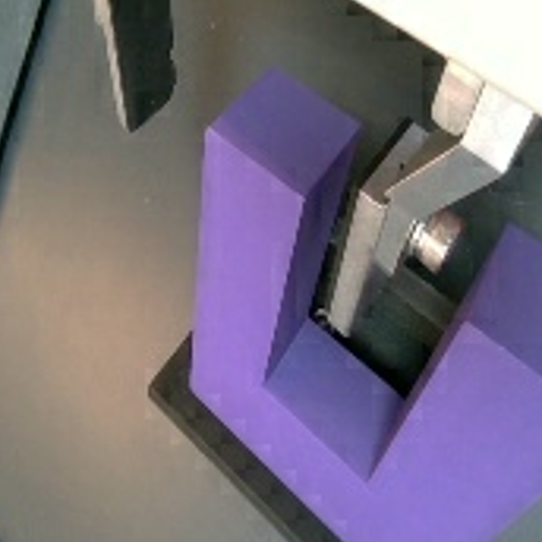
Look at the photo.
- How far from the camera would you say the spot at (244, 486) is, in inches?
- roughly 7.3 inches
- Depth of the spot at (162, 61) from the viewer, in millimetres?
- roughly 161 millimetres
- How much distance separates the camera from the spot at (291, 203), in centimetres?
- roughly 12.0 centimetres
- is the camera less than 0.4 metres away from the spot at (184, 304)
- yep
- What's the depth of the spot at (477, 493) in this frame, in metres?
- roughly 0.128 metres
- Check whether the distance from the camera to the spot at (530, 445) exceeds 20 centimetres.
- nope
